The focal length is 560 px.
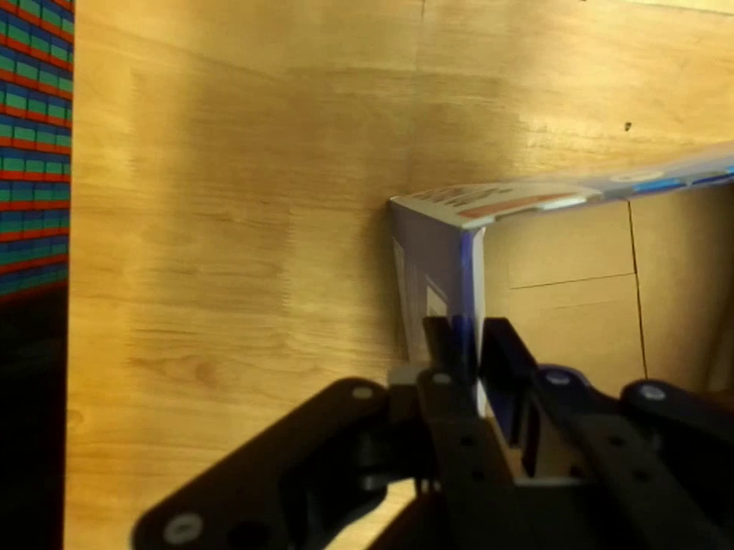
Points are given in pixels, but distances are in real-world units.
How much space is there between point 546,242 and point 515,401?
0.255 m

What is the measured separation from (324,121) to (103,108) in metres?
0.143

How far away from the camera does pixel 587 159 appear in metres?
0.377

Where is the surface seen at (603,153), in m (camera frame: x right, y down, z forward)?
(0.158, -0.082, 0.377)

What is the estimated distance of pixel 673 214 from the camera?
14.49 inches

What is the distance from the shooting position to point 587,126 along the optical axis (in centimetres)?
37.4

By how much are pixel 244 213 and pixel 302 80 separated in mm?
95

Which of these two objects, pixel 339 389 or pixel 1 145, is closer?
pixel 339 389

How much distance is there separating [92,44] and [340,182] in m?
0.180

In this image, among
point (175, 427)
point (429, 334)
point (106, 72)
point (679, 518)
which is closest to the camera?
point (679, 518)

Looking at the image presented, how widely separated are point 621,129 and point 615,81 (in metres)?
0.031

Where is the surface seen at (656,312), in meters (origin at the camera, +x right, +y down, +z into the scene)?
(0.195, 0.025, 0.379)

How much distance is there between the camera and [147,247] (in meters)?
0.377

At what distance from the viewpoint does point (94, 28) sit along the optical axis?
35.7cm

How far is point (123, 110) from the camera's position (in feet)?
1.196

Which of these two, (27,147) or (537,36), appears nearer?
(537,36)

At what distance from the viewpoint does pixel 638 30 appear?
36.6cm

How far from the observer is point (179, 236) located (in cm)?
37.6

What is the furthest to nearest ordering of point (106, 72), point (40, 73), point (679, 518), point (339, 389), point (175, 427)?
point (40, 73)
point (175, 427)
point (106, 72)
point (339, 389)
point (679, 518)

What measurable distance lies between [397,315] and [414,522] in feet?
0.984

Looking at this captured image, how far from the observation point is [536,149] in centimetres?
37.6

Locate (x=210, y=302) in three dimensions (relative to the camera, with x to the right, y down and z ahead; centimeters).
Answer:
(-10.7, 1.9, 38.3)

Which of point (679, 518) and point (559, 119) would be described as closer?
point (679, 518)
